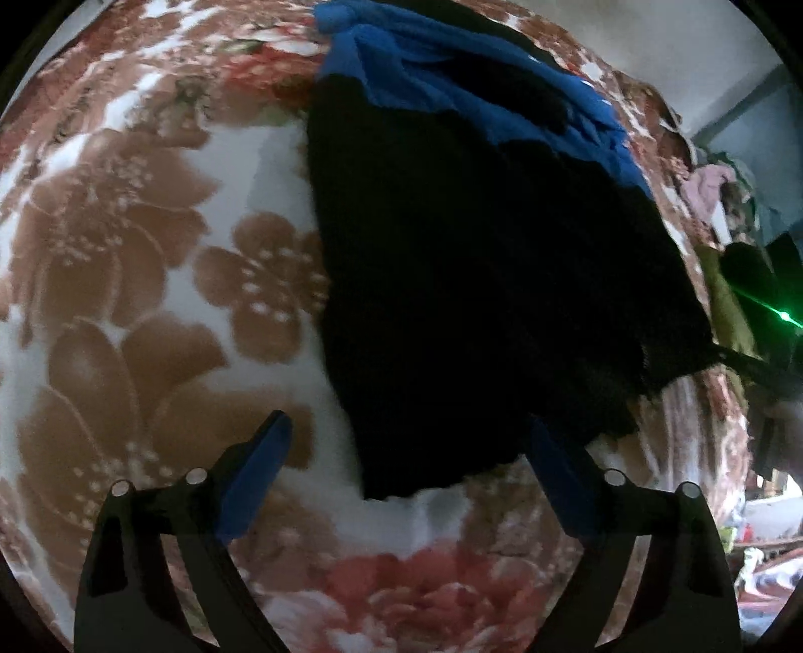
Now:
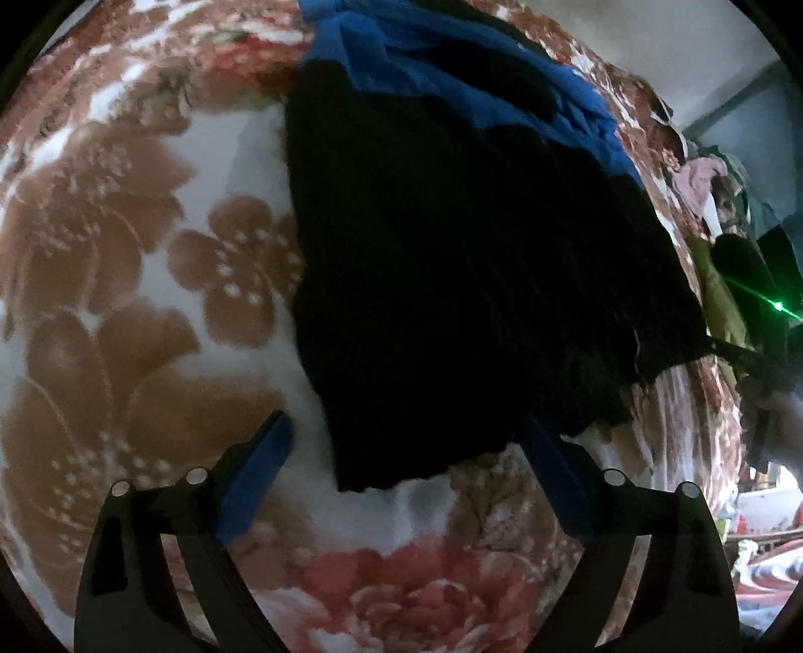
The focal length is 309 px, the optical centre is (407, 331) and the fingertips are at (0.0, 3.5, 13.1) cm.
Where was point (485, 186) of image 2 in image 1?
[501, 204]
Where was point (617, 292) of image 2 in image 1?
[625, 305]
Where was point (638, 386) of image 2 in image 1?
[644, 397]
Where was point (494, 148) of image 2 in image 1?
[508, 164]
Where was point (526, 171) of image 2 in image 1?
[539, 187]
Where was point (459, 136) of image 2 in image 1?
[475, 152]
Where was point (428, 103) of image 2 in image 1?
[444, 118]
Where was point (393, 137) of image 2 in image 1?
[413, 156]
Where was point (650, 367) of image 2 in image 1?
[655, 375]
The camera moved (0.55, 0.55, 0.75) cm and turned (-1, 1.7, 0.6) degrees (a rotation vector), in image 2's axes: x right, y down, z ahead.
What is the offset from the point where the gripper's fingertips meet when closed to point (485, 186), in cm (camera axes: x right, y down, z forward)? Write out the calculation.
Same point in image 1: (501, 204)
Lens distortion: too large to triangulate
Estimated depth ≈ 17.7 cm
Right of the camera ≈ 5.0 cm
Down from the camera ≈ -9.3 cm
From the fingertips = (right, down, depth) - fingertips = (5.0, -9.3, 17.7) - (0.0, 3.5, 13.1) = (5.0, -12.8, 4.6) cm
Between the fingers? no
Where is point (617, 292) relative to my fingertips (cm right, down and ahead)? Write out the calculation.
Same point in image 1: (625, 305)
Lens distortion: too large to triangulate
Estimated depth ≈ 20.2 cm
Right of the camera ≈ 16.7 cm
Down from the camera ≈ -3.1 cm
From the fingertips = (right, down, depth) - fingertips = (16.7, -3.1, 20.2) - (0.0, 3.5, 13.1) = (16.7, -6.6, 7.1) cm
Between the fingers? no
